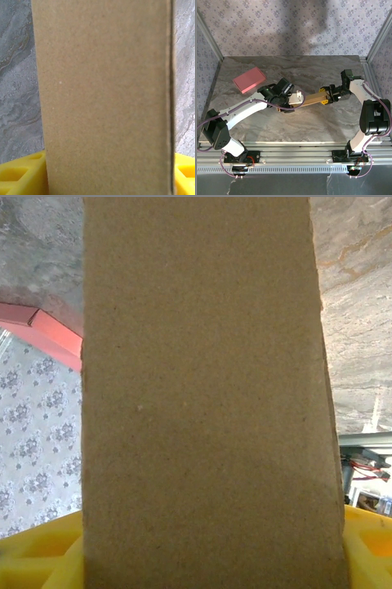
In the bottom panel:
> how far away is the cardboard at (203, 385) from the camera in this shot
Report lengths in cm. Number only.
6.5
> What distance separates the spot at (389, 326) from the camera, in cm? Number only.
18.7
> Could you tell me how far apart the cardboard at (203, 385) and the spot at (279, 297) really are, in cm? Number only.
2.4
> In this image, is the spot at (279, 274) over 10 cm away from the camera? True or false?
False
